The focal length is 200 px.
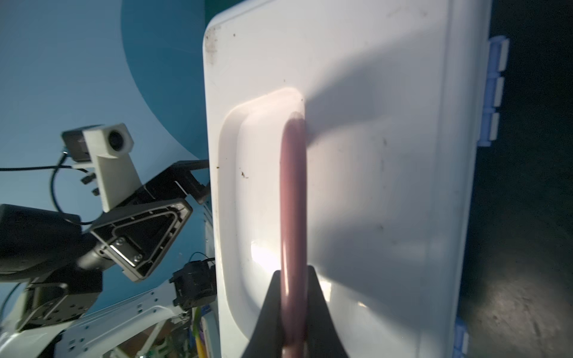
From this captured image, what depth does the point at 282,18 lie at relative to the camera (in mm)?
95

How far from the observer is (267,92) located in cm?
10.6

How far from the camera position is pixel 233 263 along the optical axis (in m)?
0.159

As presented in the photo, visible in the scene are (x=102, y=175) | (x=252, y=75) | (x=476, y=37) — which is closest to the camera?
(x=476, y=37)

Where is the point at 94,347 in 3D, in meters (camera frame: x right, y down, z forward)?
(-0.341, 0.292, 0.354)

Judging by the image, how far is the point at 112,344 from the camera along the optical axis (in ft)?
1.224

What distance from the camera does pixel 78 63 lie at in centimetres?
47.3

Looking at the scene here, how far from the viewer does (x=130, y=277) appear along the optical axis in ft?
0.589

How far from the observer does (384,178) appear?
84mm

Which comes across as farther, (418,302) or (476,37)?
(418,302)

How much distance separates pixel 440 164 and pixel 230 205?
12.6cm

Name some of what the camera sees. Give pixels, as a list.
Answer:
- pink handle (292, 186)

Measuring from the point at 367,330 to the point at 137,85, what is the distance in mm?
685

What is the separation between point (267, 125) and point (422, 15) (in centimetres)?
7.8

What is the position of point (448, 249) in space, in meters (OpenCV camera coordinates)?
(0.062, 0.029, 0.077)

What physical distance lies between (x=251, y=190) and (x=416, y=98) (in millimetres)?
101

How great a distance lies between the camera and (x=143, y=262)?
17.9 cm

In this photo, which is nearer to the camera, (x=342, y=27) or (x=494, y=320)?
(x=342, y=27)
